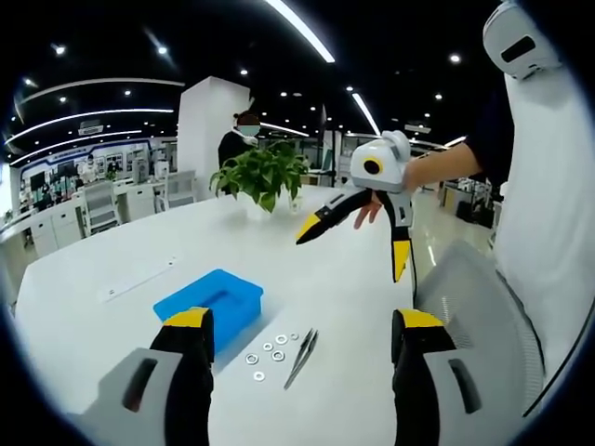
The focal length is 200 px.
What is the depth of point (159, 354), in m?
0.051
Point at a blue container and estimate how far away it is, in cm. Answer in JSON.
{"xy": [232, 297], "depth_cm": 35.7}
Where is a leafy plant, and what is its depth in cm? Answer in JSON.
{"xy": [257, 174], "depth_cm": 70.2}
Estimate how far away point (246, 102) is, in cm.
324.6
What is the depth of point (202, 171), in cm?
281.4
